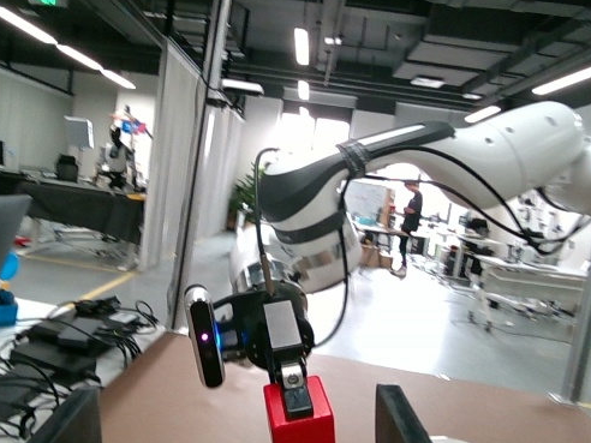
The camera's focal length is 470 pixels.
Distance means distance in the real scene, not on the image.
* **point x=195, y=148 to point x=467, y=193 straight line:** 37 inches
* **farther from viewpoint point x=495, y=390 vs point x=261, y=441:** point x=495, y=390
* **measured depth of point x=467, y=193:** 23 inches
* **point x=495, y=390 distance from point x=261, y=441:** 32 inches
